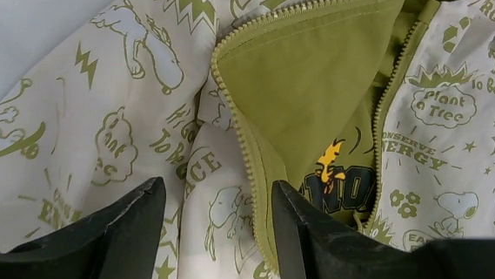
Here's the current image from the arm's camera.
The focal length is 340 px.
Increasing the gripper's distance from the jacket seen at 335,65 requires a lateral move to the left.
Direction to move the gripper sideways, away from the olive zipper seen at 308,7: left.
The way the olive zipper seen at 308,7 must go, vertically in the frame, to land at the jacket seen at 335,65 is down.
